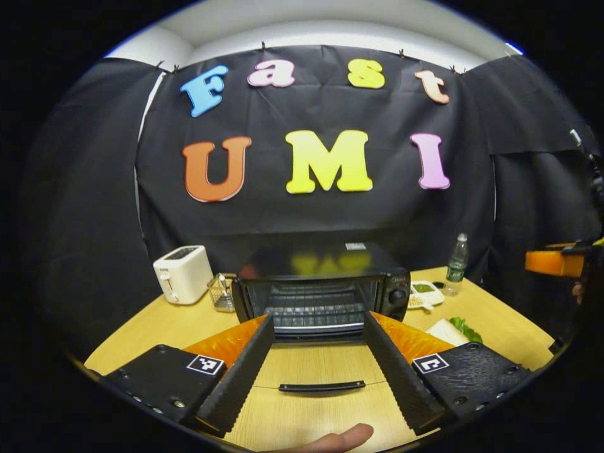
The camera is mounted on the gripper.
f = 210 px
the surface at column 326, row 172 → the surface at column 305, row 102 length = 386 mm
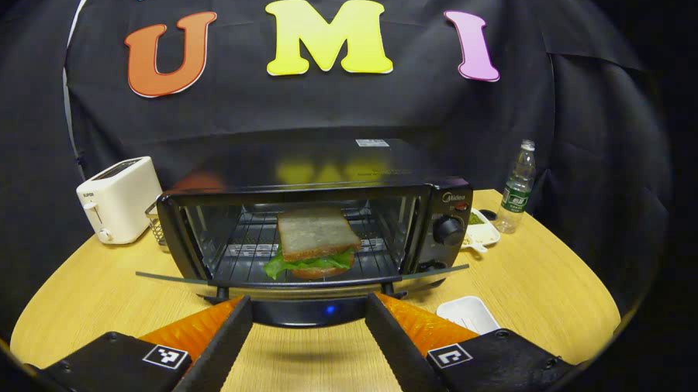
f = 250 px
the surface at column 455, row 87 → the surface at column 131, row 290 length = 909 mm
